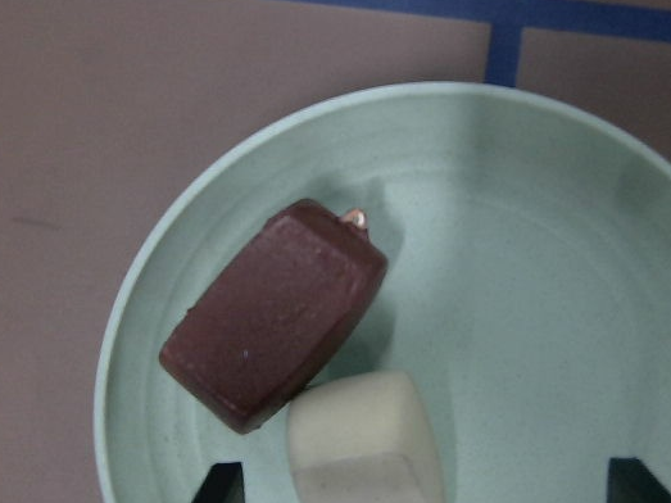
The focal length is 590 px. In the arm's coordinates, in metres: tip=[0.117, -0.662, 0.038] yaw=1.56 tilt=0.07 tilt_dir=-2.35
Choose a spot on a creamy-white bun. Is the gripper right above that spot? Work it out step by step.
Creamy-white bun: at (366, 463)
Spot straight below the gripper: (421, 474)
Error right in the picture ≈ -0.013 m
Error up in the picture ≈ 0.010 m
Picture right, in the arm's axes = (cos(yaw), sin(yaw)) = (cos(1.56), sin(1.56)) = (0.011, 1.000)
Picture up, in the arm's axes = (-sin(yaw), cos(yaw)) = (-1.000, 0.011)
Move = error right × picture right + error up × picture up = -0.013 × (0.011, 1.000) + 0.010 × (-1.000, 0.011) = (-0.010, -0.013) m
Goal = tip + move = (0.117, -0.662) + (-0.010, -0.013) = (0.107, -0.675) m
Distance to move = √((-0.010)² + (-0.013)²) = 0.016 m
Lined up (within 0.02 m)? 0.016 < 0.02, so yes
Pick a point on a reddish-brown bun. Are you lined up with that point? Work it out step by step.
Reddish-brown bun: at (276, 317)
Spot straight below the gripper: (421, 474)
Error right in the picture ≈ -0.035 m
Error up in the picture ≈ 0.045 m
Picture right, in the arm's axes = (cos(yaw), sin(yaw)) = (cos(1.56), sin(1.56)) = (0.011, 1.000)
Picture up, in the arm's axes = (-sin(yaw), cos(yaw)) = (-1.000, 0.011)
Move = error right × picture right + error up × picture up = -0.035 × (0.011, 1.000) + 0.045 × (-1.000, 0.011) = (-0.045, -0.035) m
Goal = tip + move = (0.117, -0.662) + (-0.045, -0.035) = (0.072, -0.697) m
Distance to move = √((-0.045)² + (-0.035)²) = 0.057 m
Lined up (within 0.02 m)? 0.057 ≥ 0.02, so no
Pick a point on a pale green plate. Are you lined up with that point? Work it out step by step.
Pale green plate: at (563, 245)
Spot straight below the gripper: (421, 474)
Error right in the picture ≈ 0.046 m
Error up in the picture ≈ 0.061 m
Picture right, in the arm's axes = (cos(yaw), sin(yaw)) = (cos(1.56), sin(1.56)) = (0.011, 1.000)
Picture up, in the arm's axes = (-sin(yaw), cos(yaw)) = (-1.000, 0.011)
Move = error right × picture right + error up × picture up = 0.046 × (0.011, 1.000) + 0.061 × (-1.000, 0.011) = (-0.060, 0.047) m
Goal = tip + move = (0.117, -0.662) + (-0.060, 0.047) = (0.057, -0.615) m
Distance to move = √((-0.060)² + 0.047²) = 0.076 m
Lined up (within 0.02 m)? 0.076 ≥ 0.02, so no
